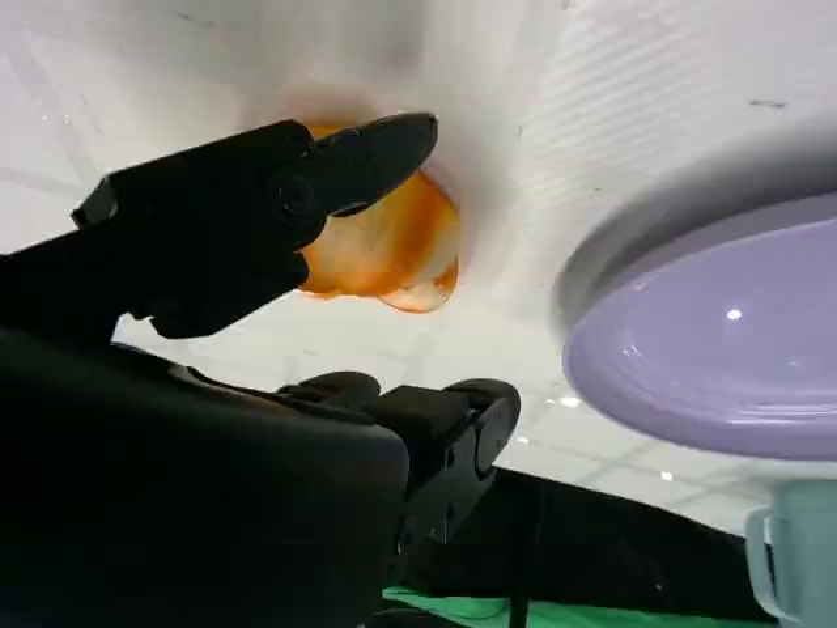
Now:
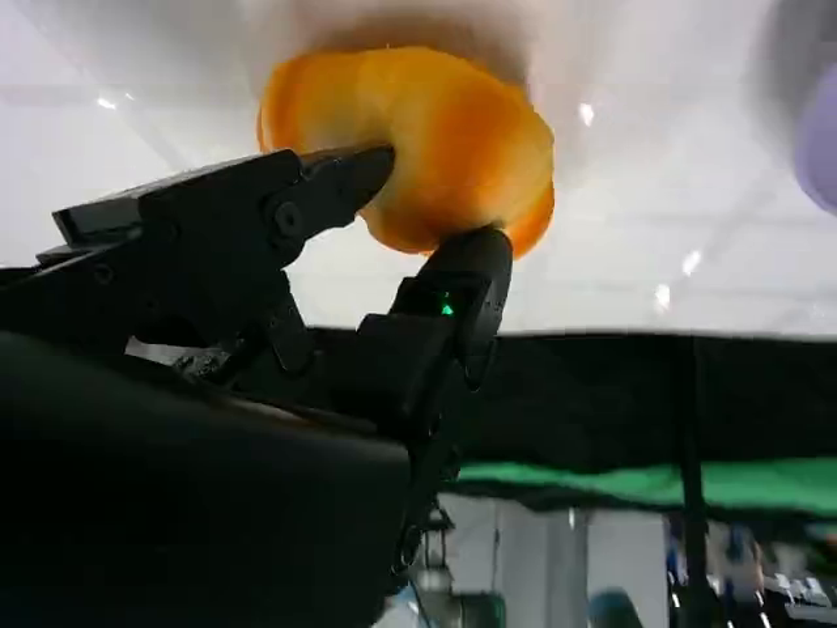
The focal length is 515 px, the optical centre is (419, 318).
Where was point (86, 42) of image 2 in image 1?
[109, 171]
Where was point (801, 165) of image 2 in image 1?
[570, 378]
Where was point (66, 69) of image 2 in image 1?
[81, 179]
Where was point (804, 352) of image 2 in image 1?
[628, 511]
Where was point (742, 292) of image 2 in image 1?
[559, 451]
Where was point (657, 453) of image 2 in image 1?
[493, 584]
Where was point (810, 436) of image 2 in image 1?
[622, 588]
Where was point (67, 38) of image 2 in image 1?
[95, 165]
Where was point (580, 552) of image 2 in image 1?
out of view
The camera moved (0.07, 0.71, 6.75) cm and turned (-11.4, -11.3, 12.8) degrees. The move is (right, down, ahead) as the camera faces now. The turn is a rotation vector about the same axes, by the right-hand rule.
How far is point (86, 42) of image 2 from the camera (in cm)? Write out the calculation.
Match in image 1: (109, 171)
Lens distortion: small
Corrected for the turn = (109, 171) rotated by (11.4, 11.3, -12.8) degrees = (185, 135)
Parallax in x = 185 − 86 = 99 px
Pixels from centre = 185 − 419 = -234 px
Depth = (focal length × move right − pixels from centre × move ahead) / parallax = (515 × 0.07 − (-234) × 6.75) / 99 = (36.05 − (-1579.5)) / 99 = 1615.55 / 99 = 16.3 cm
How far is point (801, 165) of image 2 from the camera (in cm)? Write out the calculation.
Match in image 1: (570, 378)
Lens distortion: small
Corrected for the turn = (570, 378) rotated by (11.4, 11.3, -12.8) degrees = (688, 226)
Parallax in x = 688 − 801 = -113 px
Pixels from centre = 688 − 419 = 269 px
Depth = (focal length × move right − pixels from centre × move ahead) / parallax = (515 × 0.07 − 269 × 6.75) / (-113) = (36.05 − 1815.75) / (-113) = -1779.7 / (-113) = 15.7 cm
